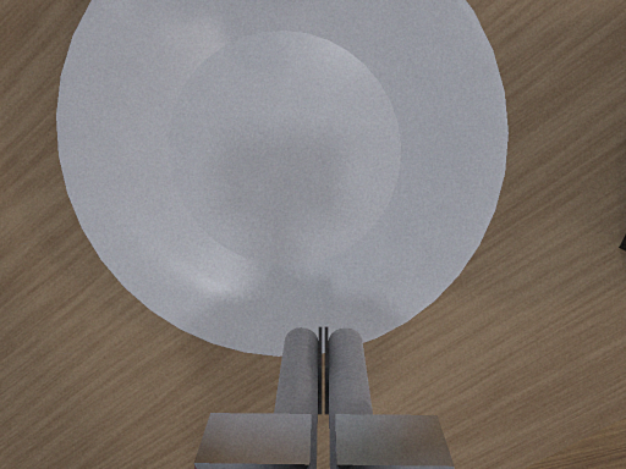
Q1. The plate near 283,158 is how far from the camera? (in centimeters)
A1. 19.9

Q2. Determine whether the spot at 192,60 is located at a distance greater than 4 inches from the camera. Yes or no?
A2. yes

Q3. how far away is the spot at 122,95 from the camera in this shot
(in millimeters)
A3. 184

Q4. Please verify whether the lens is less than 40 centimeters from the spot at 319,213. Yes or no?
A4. yes

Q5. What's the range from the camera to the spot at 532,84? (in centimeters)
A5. 19.0

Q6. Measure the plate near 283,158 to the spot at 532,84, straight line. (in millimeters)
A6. 111

